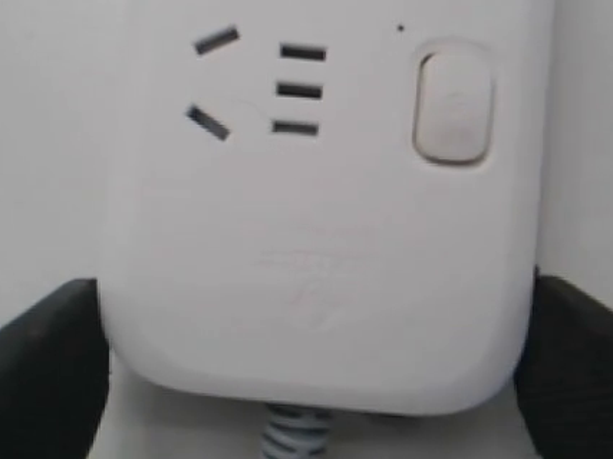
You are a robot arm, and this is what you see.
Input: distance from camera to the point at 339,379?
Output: Close to 4.3 in.
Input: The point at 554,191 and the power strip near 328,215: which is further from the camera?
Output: It would be the point at 554,191.
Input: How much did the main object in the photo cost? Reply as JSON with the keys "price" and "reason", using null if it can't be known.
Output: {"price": null, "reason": "The photo doesn't show what it cost."}
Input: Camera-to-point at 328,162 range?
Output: 4.3 in, roughly.
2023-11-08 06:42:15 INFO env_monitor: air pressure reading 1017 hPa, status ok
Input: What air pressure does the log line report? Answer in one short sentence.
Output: The log line reports an air pressure of 1017 hPa.
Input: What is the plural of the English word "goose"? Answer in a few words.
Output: Geese
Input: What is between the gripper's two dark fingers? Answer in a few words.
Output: A white power strip
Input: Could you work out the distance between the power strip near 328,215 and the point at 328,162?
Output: About 0.3 in.
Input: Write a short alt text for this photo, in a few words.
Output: White power strip between dark gripper fingers
